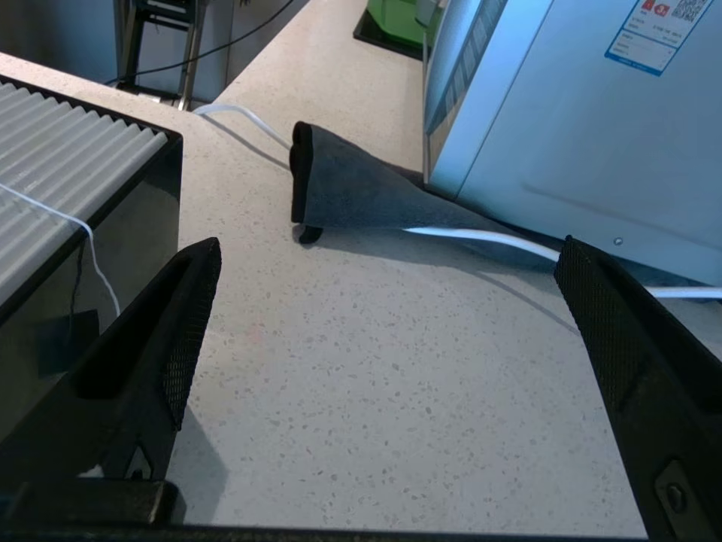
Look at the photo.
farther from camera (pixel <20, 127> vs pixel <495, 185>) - Pixel <495, 185>.
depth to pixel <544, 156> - 400mm.
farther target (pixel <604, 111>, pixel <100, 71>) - Pixel <100, 71>.
